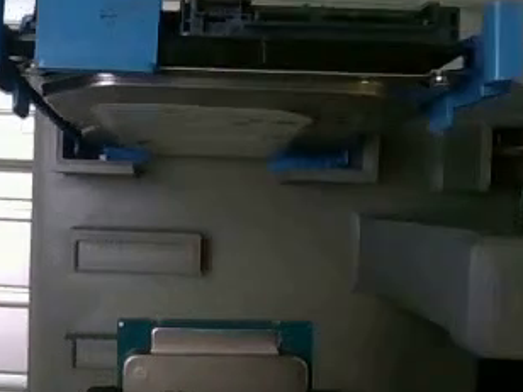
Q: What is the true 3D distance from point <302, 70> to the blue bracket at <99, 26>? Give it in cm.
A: Roughly 4.5 cm
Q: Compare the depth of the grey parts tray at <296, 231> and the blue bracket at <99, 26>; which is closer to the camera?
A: The blue bracket
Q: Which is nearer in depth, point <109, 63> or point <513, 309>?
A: Point <109, 63>
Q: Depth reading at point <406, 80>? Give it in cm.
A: Roughly 15.3 cm
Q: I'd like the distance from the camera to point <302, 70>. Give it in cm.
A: Roughly 14.9 cm
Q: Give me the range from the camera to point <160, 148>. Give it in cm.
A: Roughly 26.6 cm
